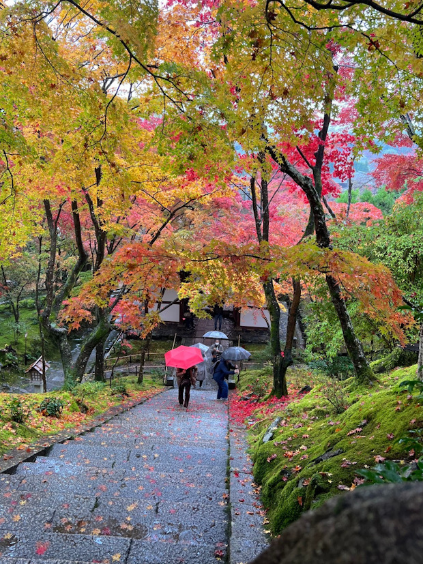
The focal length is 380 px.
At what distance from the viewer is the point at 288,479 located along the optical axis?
4.17m

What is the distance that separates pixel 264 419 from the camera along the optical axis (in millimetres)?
8307

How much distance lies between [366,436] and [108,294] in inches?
219

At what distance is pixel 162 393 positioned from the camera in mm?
14789

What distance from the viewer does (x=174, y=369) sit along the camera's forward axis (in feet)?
64.0

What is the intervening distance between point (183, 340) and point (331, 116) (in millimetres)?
19321

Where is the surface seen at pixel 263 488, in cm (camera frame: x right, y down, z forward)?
(58, 233, 439)

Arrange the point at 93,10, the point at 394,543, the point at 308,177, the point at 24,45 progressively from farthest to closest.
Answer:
the point at 308,177 > the point at 93,10 > the point at 24,45 > the point at 394,543

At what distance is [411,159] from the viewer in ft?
42.0

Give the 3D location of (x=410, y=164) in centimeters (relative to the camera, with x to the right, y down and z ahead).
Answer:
(683, -405, 1310)

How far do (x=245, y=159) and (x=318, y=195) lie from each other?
7.53 feet

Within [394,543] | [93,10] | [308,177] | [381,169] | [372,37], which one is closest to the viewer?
[394,543]

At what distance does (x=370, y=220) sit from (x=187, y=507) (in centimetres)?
894

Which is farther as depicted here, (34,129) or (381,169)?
(381,169)

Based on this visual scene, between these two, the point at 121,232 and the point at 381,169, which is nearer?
the point at 121,232

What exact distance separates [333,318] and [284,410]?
9.21ft

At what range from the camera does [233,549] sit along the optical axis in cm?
295

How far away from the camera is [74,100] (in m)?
4.96

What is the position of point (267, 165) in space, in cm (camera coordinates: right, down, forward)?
(77, -161, 518)

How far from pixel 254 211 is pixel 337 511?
30.4ft

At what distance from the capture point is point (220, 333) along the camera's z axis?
19.9 metres

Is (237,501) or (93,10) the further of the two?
(93,10)

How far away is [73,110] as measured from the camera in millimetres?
5312
